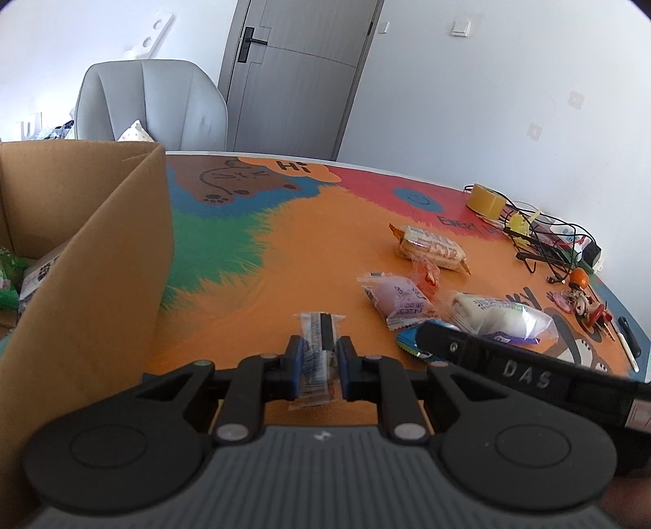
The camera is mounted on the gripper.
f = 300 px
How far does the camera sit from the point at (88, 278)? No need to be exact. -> ~0.07 metres
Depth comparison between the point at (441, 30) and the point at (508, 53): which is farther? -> the point at (441, 30)
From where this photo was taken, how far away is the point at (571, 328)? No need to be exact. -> ~0.30 metres
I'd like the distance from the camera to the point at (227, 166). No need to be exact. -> ~0.41 metres
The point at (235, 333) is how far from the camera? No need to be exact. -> ~0.18 metres
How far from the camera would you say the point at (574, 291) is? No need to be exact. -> ~0.37 metres
